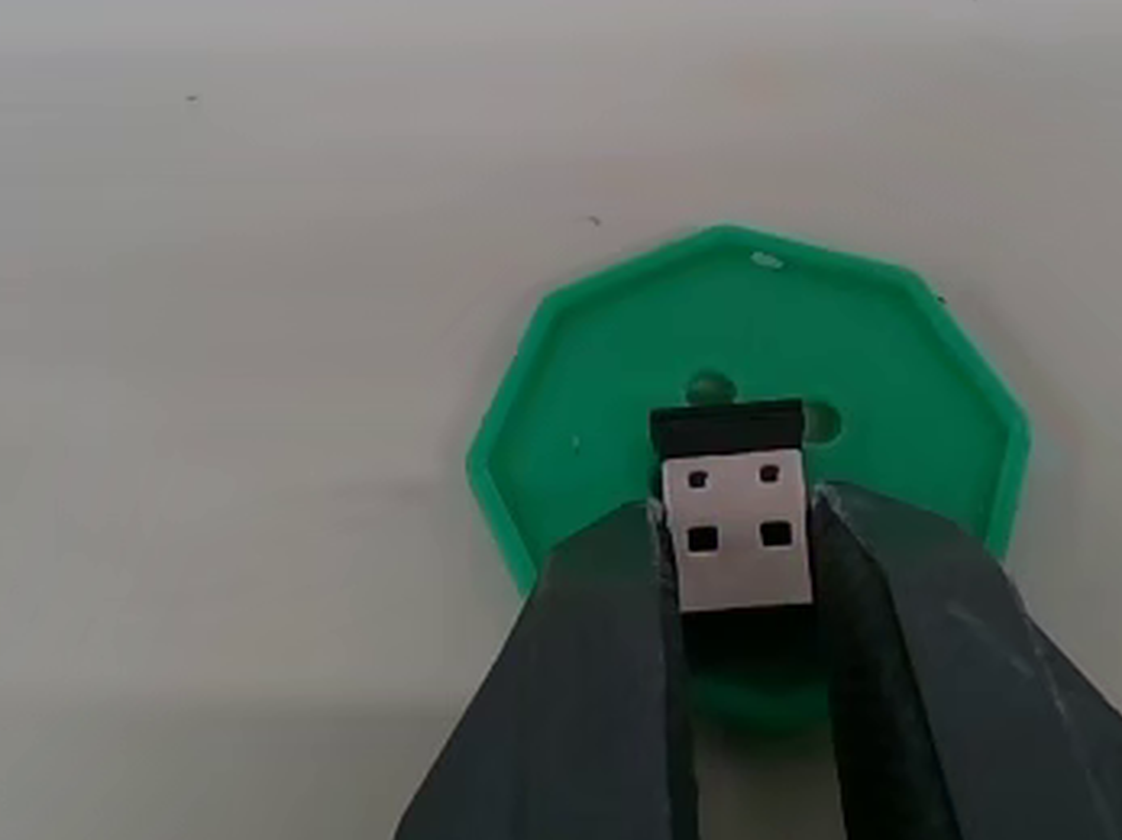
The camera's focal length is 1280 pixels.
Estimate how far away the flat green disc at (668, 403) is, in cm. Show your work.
Real span ≈ 4.6 cm
Endpoints: (486, 416), (995, 381)
Apparent span = sqrt((995 - 486)^2 + (416 - 381)^2) = 510 px
Distance from the camera = focal length * real span / apparent span = 1280 * 4.6 / 510 = 11.5 cm
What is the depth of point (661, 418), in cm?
10.7
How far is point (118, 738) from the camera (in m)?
0.11
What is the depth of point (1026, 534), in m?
0.11
